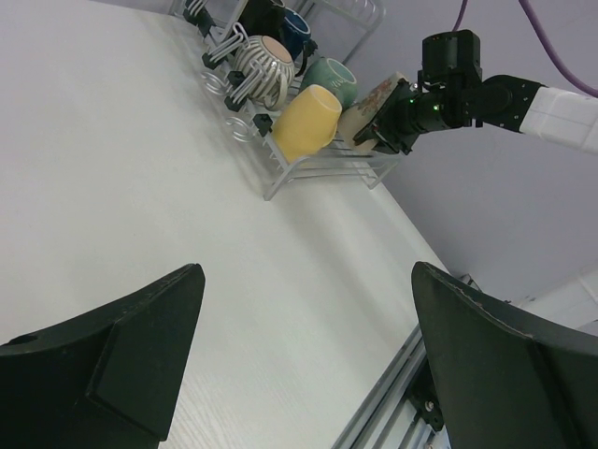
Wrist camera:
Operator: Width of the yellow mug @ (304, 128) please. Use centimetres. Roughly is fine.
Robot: About 11 centimetres across.
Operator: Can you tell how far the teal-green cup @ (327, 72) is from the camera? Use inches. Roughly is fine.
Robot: Estimated at 26 inches.
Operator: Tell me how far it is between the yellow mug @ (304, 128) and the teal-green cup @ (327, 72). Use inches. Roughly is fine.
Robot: Just about 8 inches.
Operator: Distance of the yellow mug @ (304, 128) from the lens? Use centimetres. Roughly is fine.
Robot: 52 centimetres from the camera.
